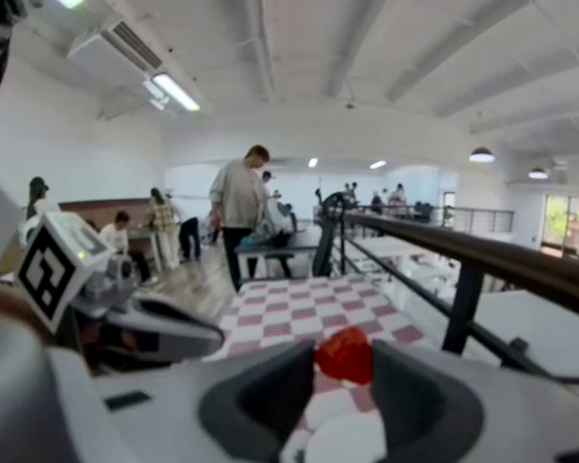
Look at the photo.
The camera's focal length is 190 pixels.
**Question:** Check: the point at (464, 188) nearer than 2 m to camera?
**Answer:** No.

**Question:** please estimate depth for the point at (270, 81)
Use metres. Answer in a sentence.
**Answer:** That's 3.21 m.

**Question:** Let me know the depth of the point at (311, 112). Use metres. Answer in a sentence.
**Answer:** It's about 4.17 m away.

